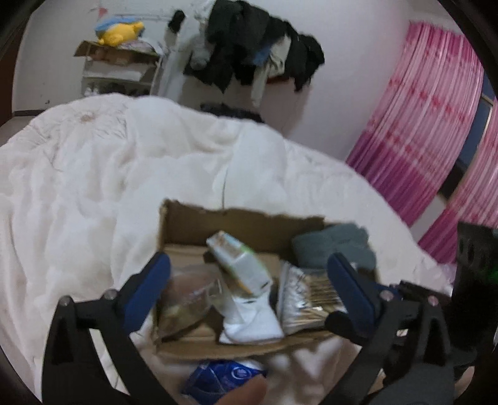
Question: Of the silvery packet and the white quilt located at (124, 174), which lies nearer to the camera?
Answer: The silvery packet.

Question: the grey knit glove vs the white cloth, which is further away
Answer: The grey knit glove.

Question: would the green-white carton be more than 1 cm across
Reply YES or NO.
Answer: YES.

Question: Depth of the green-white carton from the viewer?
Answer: 14.2 cm.

